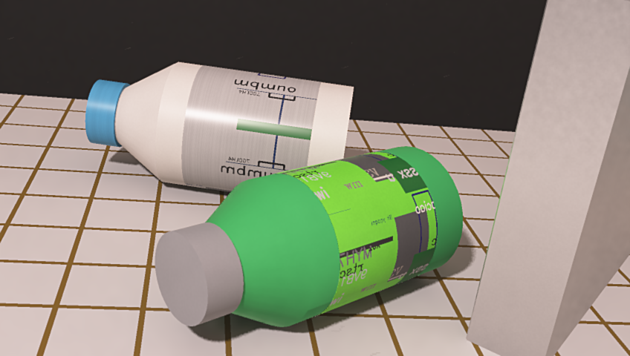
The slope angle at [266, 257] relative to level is 62 degrees.
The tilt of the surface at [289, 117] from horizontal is 52 degrees.
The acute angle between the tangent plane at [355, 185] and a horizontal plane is 23 degrees.
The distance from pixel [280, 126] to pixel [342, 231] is 9.2 cm.
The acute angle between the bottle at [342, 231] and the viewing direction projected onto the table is 46 degrees.
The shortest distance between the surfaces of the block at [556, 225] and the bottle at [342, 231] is 1.8 cm.
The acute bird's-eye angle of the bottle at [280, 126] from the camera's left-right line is 5 degrees.
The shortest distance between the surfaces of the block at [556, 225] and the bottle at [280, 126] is 8.1 cm.
